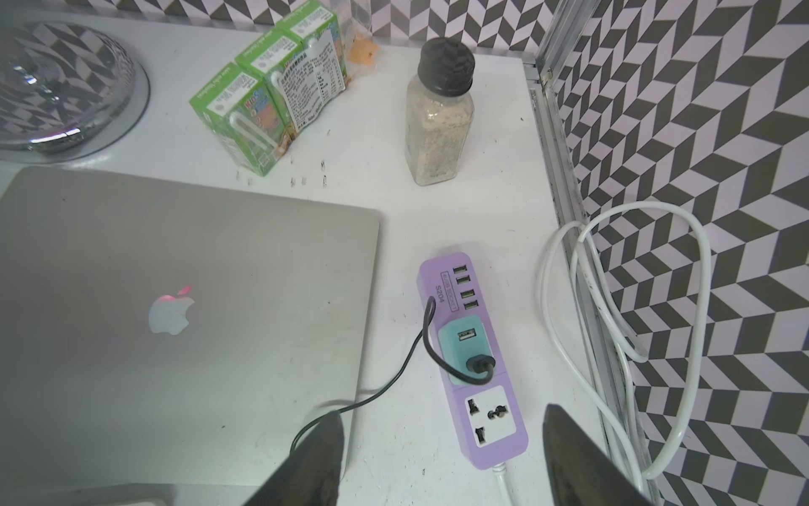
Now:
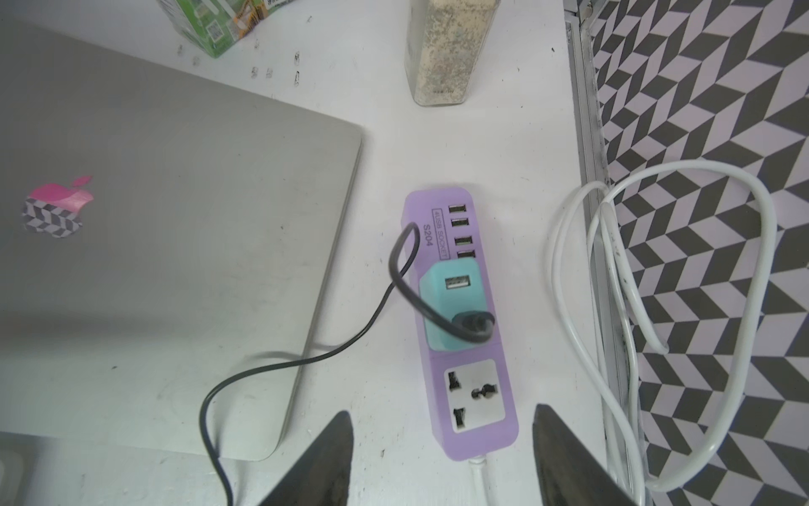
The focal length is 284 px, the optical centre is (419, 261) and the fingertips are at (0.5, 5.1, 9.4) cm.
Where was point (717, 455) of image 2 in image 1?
[700, 442]
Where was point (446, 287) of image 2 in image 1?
[459, 339]
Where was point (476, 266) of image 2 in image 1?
[479, 319]
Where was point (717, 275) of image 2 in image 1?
[677, 292]
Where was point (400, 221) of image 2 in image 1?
[416, 283]
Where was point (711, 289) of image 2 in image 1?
[675, 303]
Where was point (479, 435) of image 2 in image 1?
[498, 446]
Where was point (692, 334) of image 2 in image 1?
[667, 341]
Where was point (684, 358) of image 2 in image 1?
[664, 362]
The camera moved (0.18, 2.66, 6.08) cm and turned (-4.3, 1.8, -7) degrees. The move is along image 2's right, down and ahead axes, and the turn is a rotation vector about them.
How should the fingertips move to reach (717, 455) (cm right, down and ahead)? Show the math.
Match in image 1: (700, 442)
Lens distortion: small
With the camera's turn undone = (700, 442) rotated by (4.3, -1.8, 7) degrees = (650, 438)
Shift in x = 650 - 717 = -67 px
Pixels from centre = 650 - 419 = 231 px
Depth = (focal length × move right - pixels from centre × move ahead) / shift = (284 × 0.18 - 231 × 6.08) / (-67) = (51.12 - 1404.48) / (-67) = -1353.36 / (-67) = 20.2 cm
Right of the camera ≈ 21.3 cm
Down from the camera ≈ 13.0 cm
From the fingertips = (right, down, depth) - fingertips = (21.3, 13.0, 20.2) - (0.5, 5.1, 9.4) = (20.8, 7.9, 10.8) cm
Between the fingers? no
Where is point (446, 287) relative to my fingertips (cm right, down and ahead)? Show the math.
Match in image 1: (459, 339)
Lens distortion: small, but non-square pixels can throw off triangulation
Depth by eye ≈ 14.0 cm
Right of the camera = (x - centre x) × depth / focal length = (446 - 419) × 14.0 / 284 = 1.3 cm
Down from the camera = (y - centre y) × depth / focal length = (287 - 261) × 14.0 / 284 = 1.3 cm
From the fingertips = (right, down, depth) - fingertips = (1.3, 1.3, 14.0) - (0.5, 5.1, 9.4) = (0.8, -3.8, 4.6) cm
Between the fingers? no
